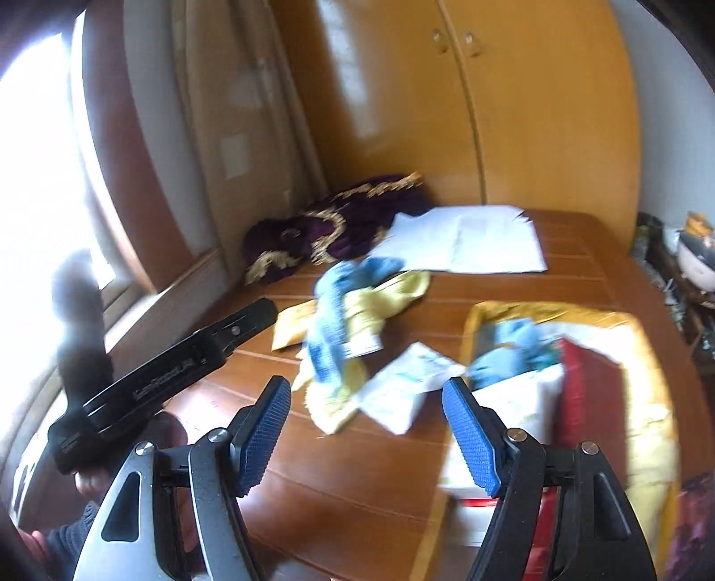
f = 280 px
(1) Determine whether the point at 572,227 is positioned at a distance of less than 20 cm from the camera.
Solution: No
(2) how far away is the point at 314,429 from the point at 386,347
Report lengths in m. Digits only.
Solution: 0.118
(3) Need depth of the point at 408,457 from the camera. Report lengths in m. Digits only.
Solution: 0.195
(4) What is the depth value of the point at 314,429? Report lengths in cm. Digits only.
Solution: 23.4
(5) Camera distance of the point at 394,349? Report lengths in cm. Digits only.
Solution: 29.3
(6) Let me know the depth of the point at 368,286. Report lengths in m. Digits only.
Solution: 0.392
